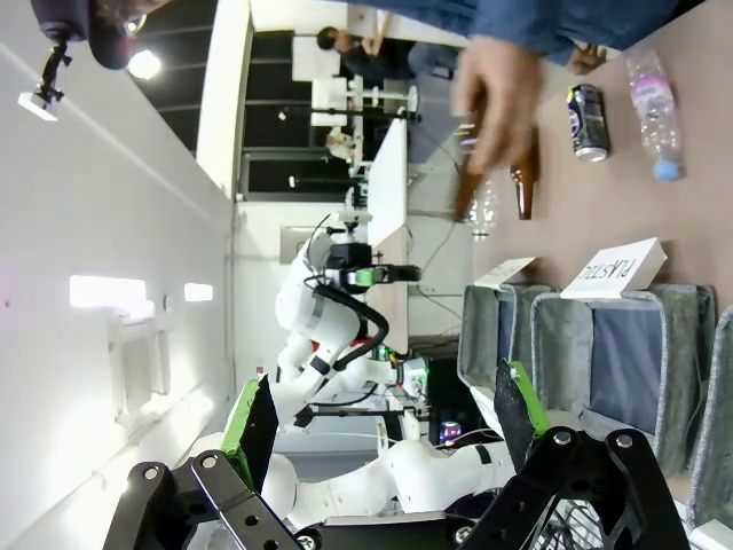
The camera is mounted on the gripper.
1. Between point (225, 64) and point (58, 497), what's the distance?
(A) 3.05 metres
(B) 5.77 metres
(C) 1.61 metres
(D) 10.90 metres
B
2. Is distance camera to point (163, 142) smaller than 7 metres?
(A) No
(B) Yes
B
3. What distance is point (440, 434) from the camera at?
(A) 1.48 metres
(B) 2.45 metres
B
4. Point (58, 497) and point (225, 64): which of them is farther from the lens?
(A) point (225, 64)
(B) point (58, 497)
A
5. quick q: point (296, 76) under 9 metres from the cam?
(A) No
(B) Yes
B
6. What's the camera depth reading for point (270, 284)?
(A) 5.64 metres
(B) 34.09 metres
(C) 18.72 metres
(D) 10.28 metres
A
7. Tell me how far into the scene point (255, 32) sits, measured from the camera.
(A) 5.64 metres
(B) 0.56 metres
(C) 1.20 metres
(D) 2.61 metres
A
